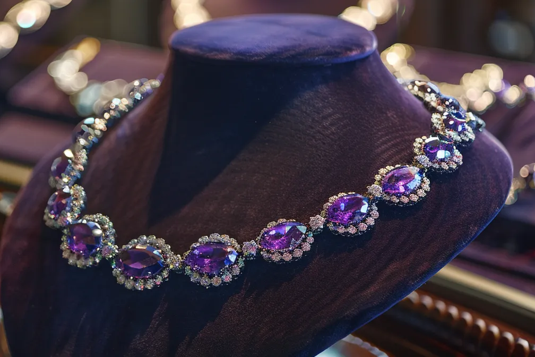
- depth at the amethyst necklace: 16.7 inches
